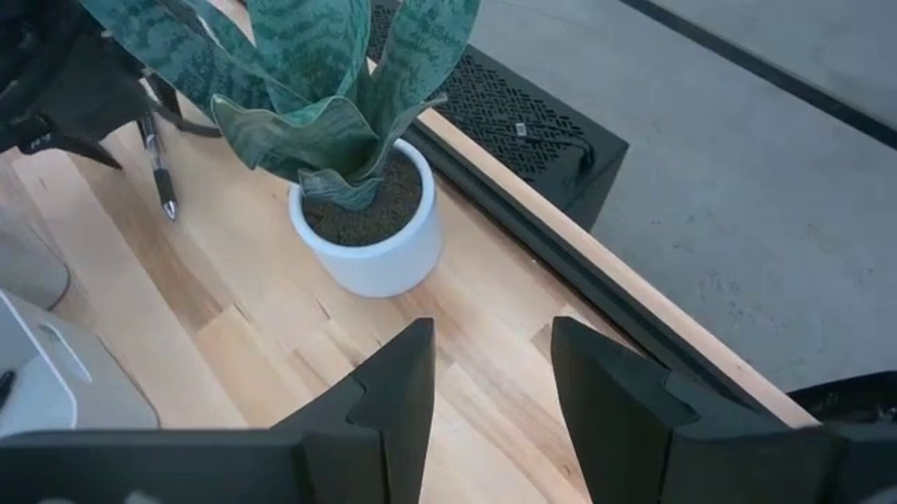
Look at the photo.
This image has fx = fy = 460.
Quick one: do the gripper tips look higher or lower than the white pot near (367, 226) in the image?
Lower
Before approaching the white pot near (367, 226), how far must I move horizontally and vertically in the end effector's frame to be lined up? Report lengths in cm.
Left by 6.3 centimetres, down by 2.9 centimetres
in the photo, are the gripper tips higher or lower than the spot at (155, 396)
Higher
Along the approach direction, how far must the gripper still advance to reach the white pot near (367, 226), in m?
0.183 metres
